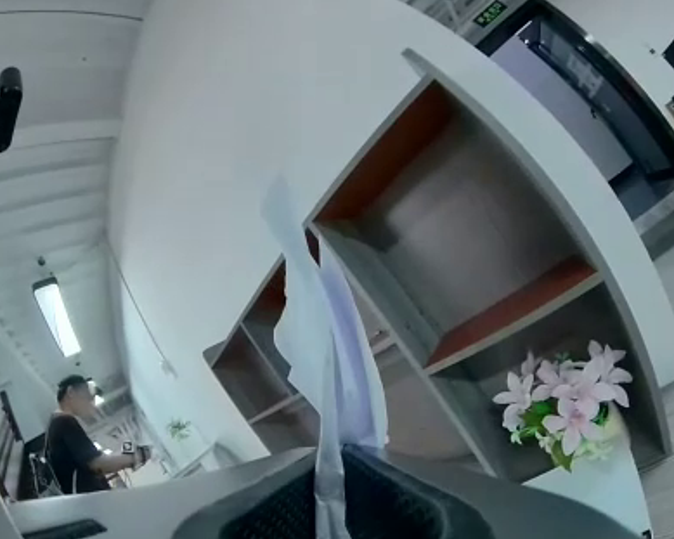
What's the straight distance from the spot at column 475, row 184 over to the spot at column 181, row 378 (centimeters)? 175.6 cm
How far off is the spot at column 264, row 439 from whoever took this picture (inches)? 26.9 in
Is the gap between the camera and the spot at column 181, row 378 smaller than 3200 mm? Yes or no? yes
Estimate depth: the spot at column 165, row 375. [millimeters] 1600 mm
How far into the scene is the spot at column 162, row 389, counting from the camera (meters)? 1.836 m
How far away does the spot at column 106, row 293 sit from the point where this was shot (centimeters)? 218.5 cm
